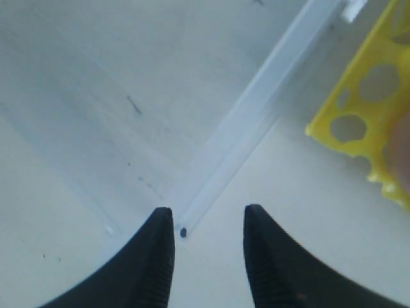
The distance from the camera to the spot at pixel (88, 71) is 23.5 cm.
The tray seen at (365, 96) and the spot at pixel (59, 129) are 21.1 cm apart.
Measured from the camera, the closer of the tray seen at (365, 96) and the spot at pixel (382, 287) is the tray seen at (365, 96).
Measured point to point, the spot at pixel (88, 71) and the spot at pixel (87, 192) are 9.0 cm apart.
